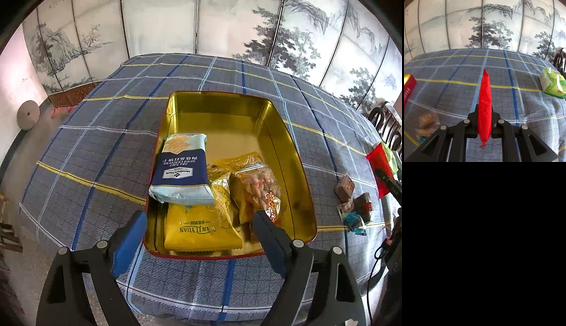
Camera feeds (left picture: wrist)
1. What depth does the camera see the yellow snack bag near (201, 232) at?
about 0.132 m
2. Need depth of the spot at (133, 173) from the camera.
about 0.202 m
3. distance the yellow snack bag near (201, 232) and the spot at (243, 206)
about 0.057 m
